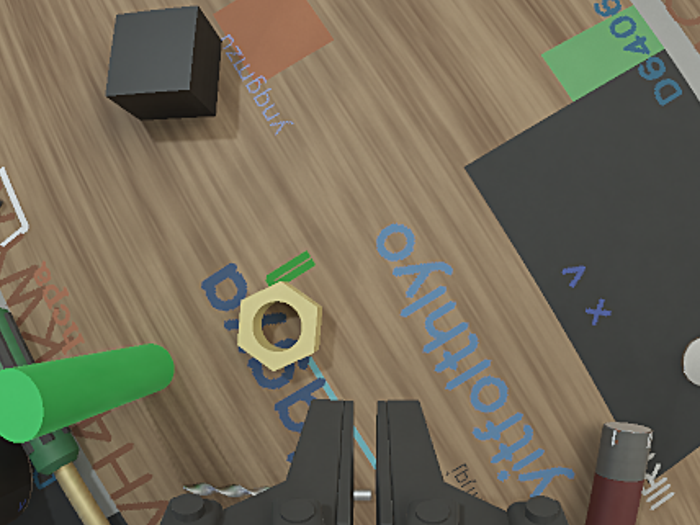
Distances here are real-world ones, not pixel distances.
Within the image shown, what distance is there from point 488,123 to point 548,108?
2.4 centimetres

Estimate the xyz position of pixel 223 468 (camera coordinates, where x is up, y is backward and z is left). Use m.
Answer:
(-0.074, -0.209, 0.046)

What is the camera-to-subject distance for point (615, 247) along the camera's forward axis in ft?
0.667

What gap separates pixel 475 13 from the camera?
21.2cm

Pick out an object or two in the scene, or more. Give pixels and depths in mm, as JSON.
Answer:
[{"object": "block", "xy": [164, 64], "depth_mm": 188}, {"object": "battery", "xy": [614, 504], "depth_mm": 181}, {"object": "cylinder", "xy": [72, 390], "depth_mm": 140}, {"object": "screwdriver", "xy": [53, 448], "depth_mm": 196}, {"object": "nut", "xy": [257, 337], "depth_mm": 201}]

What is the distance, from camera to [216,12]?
0.220 meters

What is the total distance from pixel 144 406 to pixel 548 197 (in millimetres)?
165

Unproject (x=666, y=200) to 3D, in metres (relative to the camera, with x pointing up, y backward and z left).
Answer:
(0.024, -0.203, -0.116)

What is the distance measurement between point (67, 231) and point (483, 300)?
15.8 cm

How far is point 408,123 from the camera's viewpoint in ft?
0.694

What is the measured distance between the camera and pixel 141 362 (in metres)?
0.187

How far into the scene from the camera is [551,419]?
0.202 m

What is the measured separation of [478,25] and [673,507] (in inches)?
7.76

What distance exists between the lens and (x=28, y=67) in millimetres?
225

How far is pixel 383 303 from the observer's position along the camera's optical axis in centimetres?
20.8
